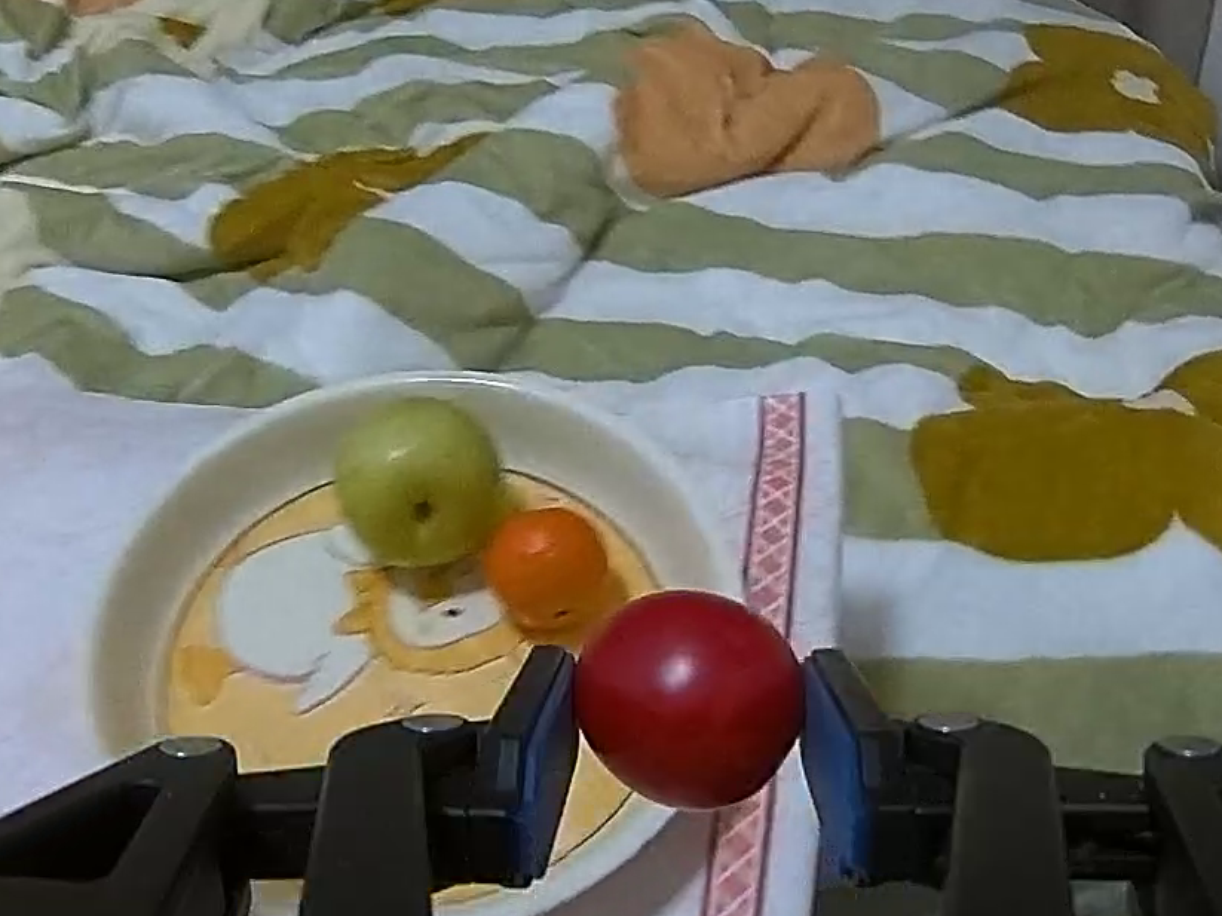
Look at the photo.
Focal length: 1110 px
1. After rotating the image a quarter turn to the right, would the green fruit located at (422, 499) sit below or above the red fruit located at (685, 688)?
above
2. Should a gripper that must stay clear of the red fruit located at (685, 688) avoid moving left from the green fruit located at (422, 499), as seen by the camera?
no
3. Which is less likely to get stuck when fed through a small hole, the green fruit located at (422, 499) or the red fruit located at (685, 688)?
the red fruit
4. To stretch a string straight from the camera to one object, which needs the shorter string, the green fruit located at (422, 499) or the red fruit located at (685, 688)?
the red fruit
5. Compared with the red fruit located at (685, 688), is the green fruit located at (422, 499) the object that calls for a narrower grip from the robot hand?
no
